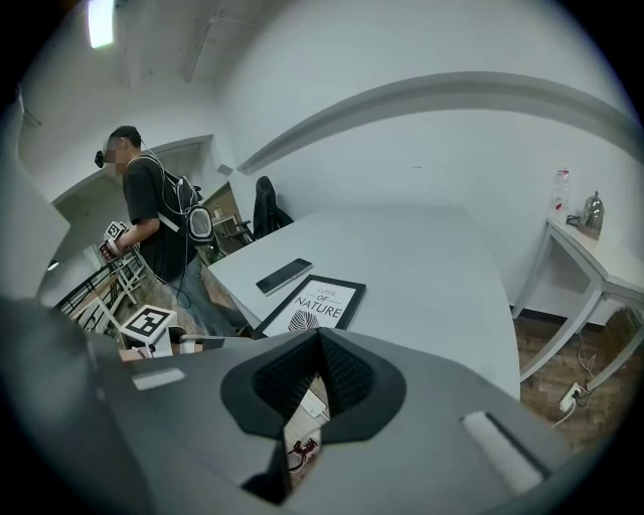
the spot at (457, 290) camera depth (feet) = 0.8
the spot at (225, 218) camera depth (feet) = 11.2
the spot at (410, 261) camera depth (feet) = 1.2
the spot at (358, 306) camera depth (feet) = 0.9
